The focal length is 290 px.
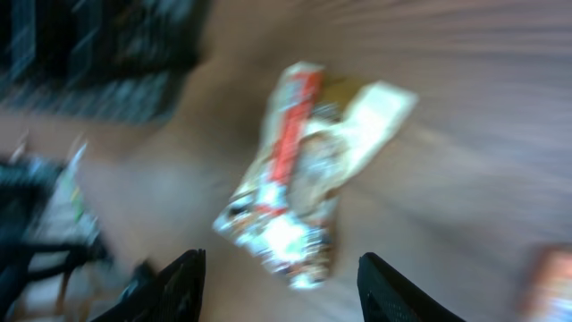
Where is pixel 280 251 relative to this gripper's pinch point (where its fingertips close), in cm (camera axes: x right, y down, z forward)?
(-0.3, 6.2, 21.2)

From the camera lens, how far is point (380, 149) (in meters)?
0.289

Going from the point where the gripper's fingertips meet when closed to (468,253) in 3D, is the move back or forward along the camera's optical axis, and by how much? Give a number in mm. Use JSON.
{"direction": "forward", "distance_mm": 140}

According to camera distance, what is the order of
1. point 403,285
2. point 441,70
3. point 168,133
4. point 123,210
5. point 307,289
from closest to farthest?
point 403,285, point 441,70, point 307,289, point 168,133, point 123,210

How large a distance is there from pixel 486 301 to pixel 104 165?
718mm

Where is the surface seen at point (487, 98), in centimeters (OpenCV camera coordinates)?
(17.1, -5.1, 24.1)

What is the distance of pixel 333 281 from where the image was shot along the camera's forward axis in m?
0.300

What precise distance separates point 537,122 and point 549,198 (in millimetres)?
57

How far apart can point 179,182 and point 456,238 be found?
15.63 inches

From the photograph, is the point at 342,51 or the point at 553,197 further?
the point at 342,51

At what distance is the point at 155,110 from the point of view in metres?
0.471

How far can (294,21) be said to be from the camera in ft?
1.235

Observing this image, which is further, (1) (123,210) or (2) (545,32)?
(1) (123,210)

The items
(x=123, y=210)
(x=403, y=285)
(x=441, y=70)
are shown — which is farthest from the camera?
(x=123, y=210)

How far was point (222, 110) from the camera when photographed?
0.436m

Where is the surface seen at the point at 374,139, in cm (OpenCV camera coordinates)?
(8.6, -1.9, 27.6)

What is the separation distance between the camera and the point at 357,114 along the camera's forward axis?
0.937ft

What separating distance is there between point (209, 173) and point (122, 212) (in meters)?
0.266

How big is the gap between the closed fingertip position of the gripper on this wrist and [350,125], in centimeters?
20.7

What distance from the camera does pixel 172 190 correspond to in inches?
19.18

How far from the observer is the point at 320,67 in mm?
344

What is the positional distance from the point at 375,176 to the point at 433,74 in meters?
0.109

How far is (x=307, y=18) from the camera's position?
1.197ft

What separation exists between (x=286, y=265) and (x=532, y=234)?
0.210 m

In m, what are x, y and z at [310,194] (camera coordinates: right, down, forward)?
(0.028, 0.035, 0.295)

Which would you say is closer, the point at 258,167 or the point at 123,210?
the point at 258,167

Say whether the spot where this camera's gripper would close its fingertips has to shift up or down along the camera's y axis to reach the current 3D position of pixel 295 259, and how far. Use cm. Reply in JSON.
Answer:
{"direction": "down", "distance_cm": 6.7}
